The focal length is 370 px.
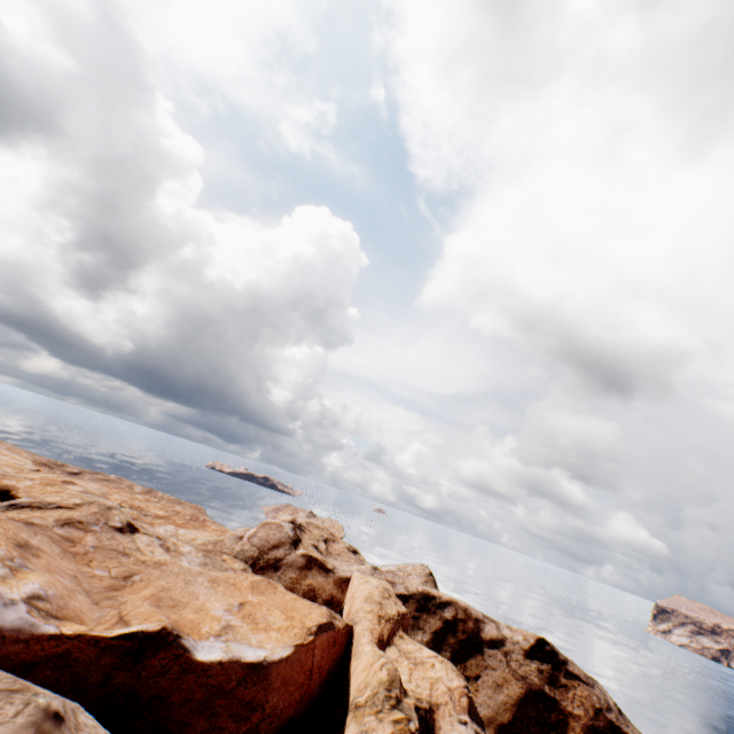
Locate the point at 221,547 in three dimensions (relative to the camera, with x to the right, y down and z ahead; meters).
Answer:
(-16.80, 20.92, 42.50)

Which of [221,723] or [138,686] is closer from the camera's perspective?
[138,686]

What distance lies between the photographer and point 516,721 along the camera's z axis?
1312 inches

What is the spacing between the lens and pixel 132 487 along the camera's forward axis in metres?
49.8

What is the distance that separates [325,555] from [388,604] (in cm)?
1734

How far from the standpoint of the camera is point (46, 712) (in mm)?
10398

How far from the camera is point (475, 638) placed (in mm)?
37656

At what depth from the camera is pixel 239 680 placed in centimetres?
1848

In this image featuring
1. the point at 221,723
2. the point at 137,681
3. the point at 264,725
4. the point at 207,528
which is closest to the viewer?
the point at 137,681

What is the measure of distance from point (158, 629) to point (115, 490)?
37182 millimetres

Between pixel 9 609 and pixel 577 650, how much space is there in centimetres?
9875

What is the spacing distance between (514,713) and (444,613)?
9.40m

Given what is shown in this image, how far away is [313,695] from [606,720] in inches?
1148

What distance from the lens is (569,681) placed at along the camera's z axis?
35.7 meters

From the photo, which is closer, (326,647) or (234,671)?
(234,671)

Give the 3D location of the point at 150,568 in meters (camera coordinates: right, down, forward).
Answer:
(-15.20, 14.15, 25.80)

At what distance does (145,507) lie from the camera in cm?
4603

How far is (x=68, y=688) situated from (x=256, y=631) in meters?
9.20

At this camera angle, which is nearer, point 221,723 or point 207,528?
point 221,723

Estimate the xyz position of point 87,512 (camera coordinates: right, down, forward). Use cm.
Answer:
(-2021, 1050, 2656)

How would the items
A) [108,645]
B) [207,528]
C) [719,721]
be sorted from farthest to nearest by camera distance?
[719,721], [207,528], [108,645]

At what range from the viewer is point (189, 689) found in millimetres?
17641

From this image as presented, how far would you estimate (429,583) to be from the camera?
144ft
